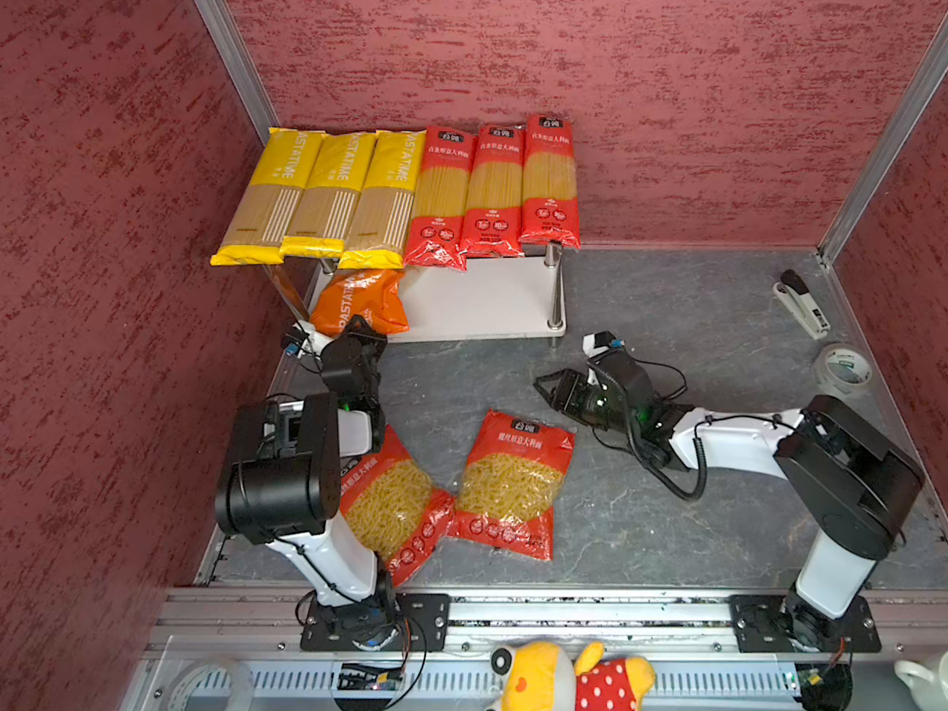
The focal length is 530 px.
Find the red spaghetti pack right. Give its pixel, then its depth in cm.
(549, 217), 75.6 cm
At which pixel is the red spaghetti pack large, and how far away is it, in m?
(442, 183), 0.800 m
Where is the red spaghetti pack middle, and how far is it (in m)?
(494, 210), 0.758 m
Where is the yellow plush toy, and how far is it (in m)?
(546, 690), 0.642 m
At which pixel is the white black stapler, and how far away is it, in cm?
(802, 305), 109.3 cm
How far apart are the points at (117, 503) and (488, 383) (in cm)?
55.7
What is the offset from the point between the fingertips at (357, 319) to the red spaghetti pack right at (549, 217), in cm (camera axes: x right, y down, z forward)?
34.4, -15.4, -18.8
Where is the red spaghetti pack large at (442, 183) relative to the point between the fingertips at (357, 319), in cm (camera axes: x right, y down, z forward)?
18.3, -21.2, -14.4
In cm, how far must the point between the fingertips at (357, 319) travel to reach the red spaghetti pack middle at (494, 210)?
36.4
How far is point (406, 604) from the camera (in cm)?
76.5
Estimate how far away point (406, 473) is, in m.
0.864
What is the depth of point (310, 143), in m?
0.872
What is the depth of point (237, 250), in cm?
71.5
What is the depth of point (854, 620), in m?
0.758
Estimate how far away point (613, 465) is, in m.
0.908
